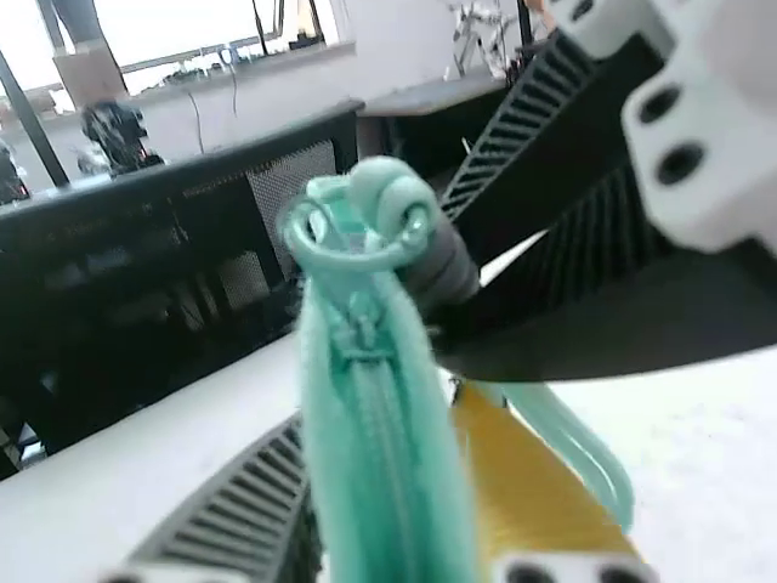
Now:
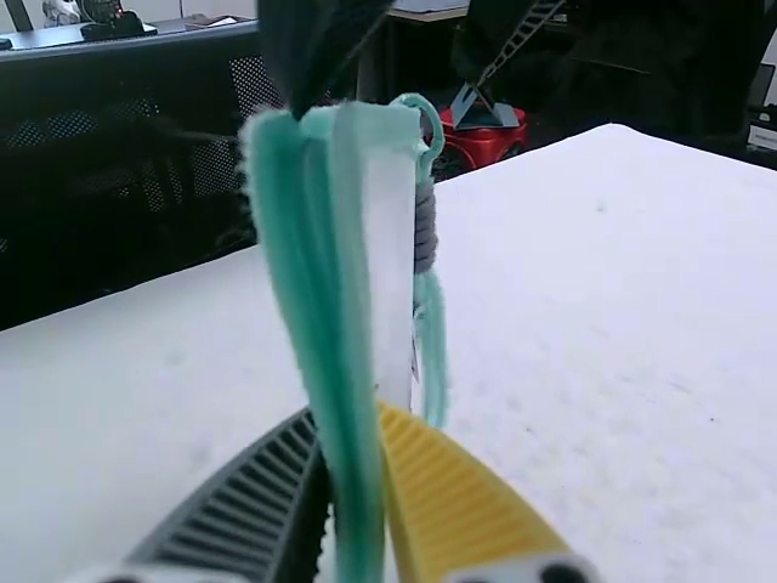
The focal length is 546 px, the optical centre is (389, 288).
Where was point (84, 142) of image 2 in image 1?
[120, 273]
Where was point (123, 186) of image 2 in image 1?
[160, 308]
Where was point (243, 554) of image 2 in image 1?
on the gripper
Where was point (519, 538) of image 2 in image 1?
on the gripper
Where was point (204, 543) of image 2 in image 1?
on the gripper
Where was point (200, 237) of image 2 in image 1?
[239, 345]
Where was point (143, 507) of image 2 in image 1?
out of view
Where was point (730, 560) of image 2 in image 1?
out of view
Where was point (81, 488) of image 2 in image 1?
out of view
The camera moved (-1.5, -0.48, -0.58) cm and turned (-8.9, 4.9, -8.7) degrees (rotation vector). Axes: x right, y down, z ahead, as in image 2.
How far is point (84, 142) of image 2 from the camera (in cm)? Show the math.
Match in image 1: (120, 273)
Lens distortion: small
Corrected for the turn = (120, 273) rotated by (8.9, -4.9, 8.7) degrees = (65, 137)
Parallax in x = 65 - 84 = -19 px
Pixels from centre = 65 - 389 = -324 px
Depth = (focal length · move right - pixels from centre · move ahead) / parallax = (546 · (-1.5) - (-324) · (-0.58)) / (-19) = (-819 - 187.92) / (-19) = -1006.92 / (-19) = 53.0 cm
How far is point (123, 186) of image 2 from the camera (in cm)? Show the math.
Match in image 1: (160, 308)
Lens distortion: small
Corrected for the turn = (160, 308) rotated by (8.9, -4.9, 8.7) degrees = (106, 182)
Parallax in x = 106 - 123 = -17 px
Pixels from centre = 106 - 389 = -283 px
Depth = (focal length · move right - pixels from centre · move ahead) / parallax = (546 · (-1.5) - (-283) · (-0.58)) / (-17) = (-819 - 164.14) / (-17) = -983.14 / (-17) = 57.8 cm
